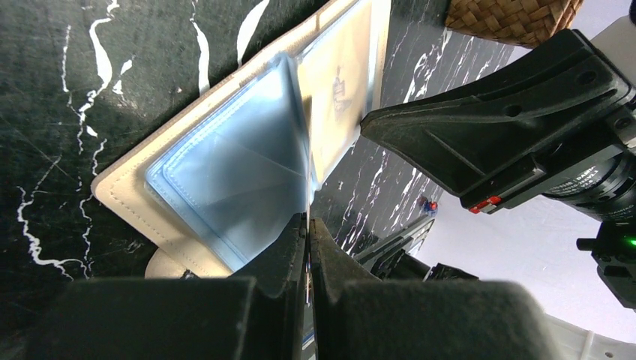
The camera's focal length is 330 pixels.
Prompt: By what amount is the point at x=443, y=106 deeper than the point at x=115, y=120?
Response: 9.7 centimeters

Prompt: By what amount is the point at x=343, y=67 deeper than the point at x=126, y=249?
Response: 4.1 centimeters

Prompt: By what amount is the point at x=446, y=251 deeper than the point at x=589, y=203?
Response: 59.0 centimeters

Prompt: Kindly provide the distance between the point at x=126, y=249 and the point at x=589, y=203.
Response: 27.3 centimeters

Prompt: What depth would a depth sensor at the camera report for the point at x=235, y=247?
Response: 15.1 centimeters

